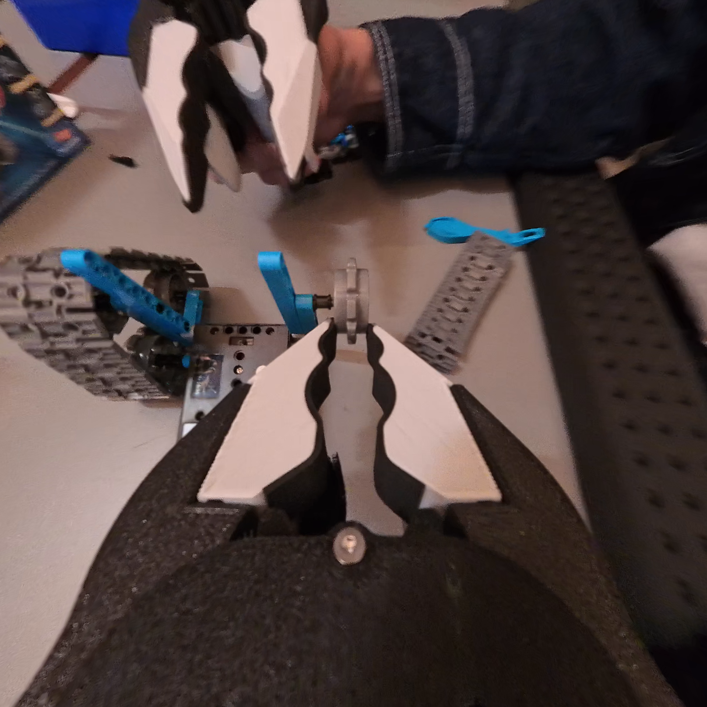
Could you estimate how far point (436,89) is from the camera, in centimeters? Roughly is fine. 23 cm
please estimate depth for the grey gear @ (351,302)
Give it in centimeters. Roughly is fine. 12 cm
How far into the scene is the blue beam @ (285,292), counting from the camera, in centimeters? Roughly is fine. 13 cm
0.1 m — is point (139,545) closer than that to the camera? yes
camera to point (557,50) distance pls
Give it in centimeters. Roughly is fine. 24 cm
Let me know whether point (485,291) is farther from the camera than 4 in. yes
